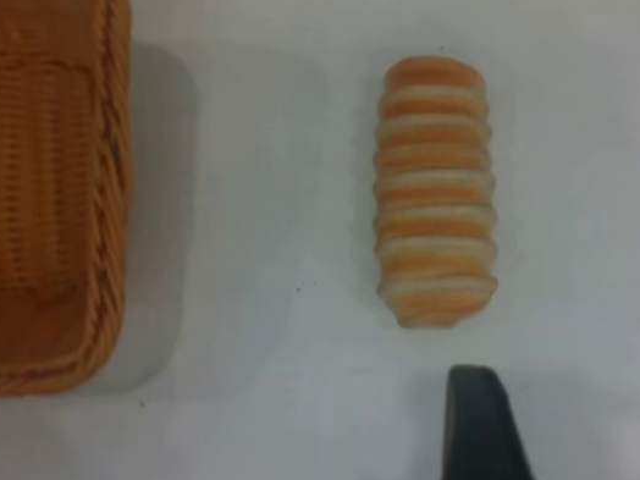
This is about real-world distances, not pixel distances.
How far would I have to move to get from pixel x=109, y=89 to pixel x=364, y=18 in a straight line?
6.7 inches
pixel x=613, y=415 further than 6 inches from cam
yes
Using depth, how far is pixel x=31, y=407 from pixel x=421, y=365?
8.3 inches
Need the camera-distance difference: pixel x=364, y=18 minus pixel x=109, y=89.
3.9 inches
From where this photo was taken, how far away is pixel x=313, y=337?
15.9 inches
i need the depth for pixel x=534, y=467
15.0 inches
